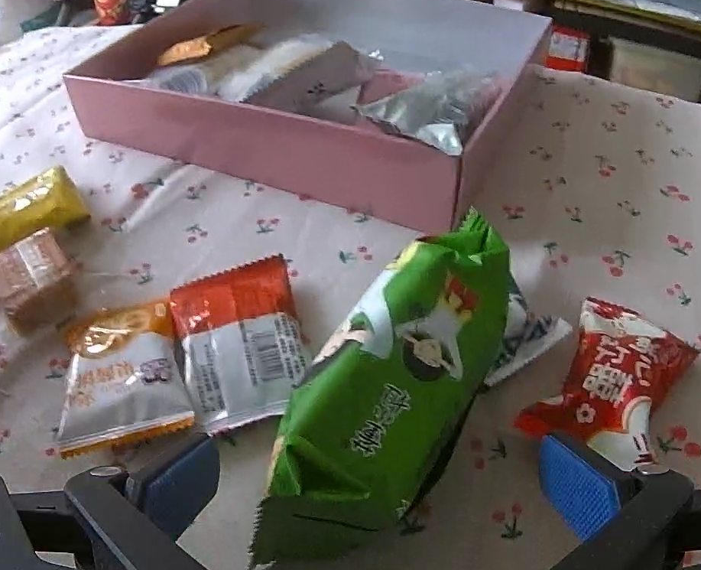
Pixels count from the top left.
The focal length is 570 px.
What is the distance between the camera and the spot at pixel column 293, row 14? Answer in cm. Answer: 42.1 centimetres
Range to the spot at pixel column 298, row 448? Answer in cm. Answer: 12.8 centimetres
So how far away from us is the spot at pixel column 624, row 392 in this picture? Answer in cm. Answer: 16.3 centimetres
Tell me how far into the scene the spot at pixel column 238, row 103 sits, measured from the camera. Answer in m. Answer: 0.257 metres
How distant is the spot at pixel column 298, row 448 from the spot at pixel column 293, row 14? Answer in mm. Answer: 389 millimetres
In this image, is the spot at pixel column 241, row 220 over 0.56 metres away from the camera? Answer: no
